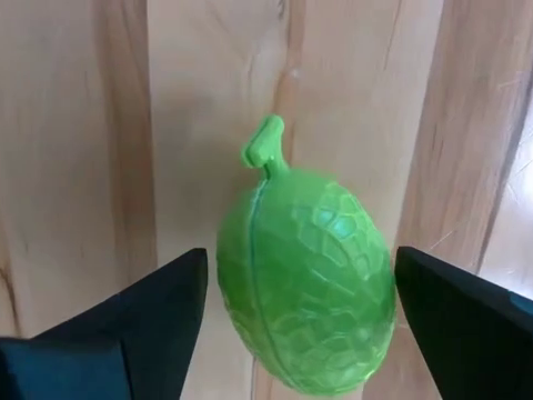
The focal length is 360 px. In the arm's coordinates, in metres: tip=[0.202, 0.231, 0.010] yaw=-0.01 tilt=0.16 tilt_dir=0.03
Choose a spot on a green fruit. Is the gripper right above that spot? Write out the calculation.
Green fruit: pixel (304, 282)
Where the gripper would land: (304, 262)
Offset right in the picture ≈ -0.004 m
Offset up in the picture ≈ 0.005 m, ignoring height (the point only appears below the landing spot because of the viewpoint)
Picture right, in the arm's axes = (cos(yaw), sin(yaw)) = (cos(-0.01), sin(-0.01)) = (1.000, -0.010)
Picture up, in the arm's axes = (-sin(yaw), cos(yaw)) = (0.010, 1.000)
Move = offset right × picture right + offset up × picture up = -0.004 × (1.000, -0.010) + 0.005 × (0.010, 1.000) = (-0.004, 0.005) m
Target = tip + move = (0.202, 0.231) + (-0.004, 0.005) = (0.198, 0.236) m
Length of the move = √((-0.004)² + 0.005²) = 0.006 m
Lined up (within 0.02 m)? 0.006 < 0.02, so yes
